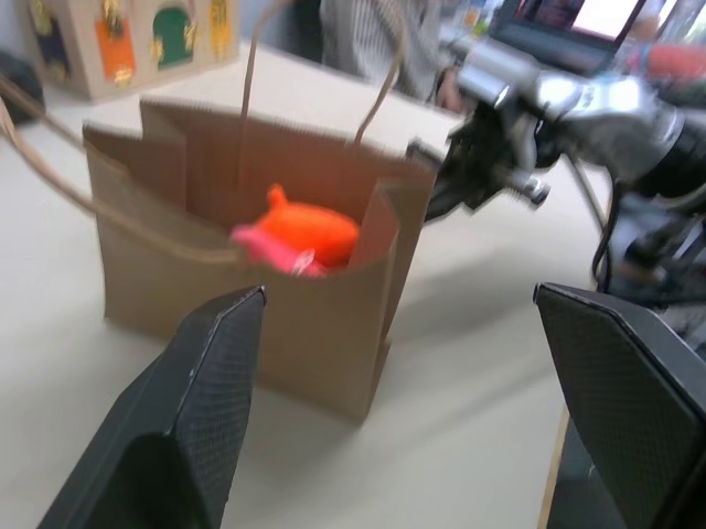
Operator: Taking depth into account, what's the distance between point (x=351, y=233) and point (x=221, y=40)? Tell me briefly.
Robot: Looks like 65.1 cm.
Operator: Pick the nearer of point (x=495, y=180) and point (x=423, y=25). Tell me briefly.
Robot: Point (x=495, y=180), I think.
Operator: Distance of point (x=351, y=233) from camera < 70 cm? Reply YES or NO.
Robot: YES
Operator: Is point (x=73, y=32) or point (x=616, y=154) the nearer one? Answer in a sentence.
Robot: I'd say point (x=616, y=154).
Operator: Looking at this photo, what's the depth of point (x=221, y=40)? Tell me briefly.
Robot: Approximately 77.5 cm.
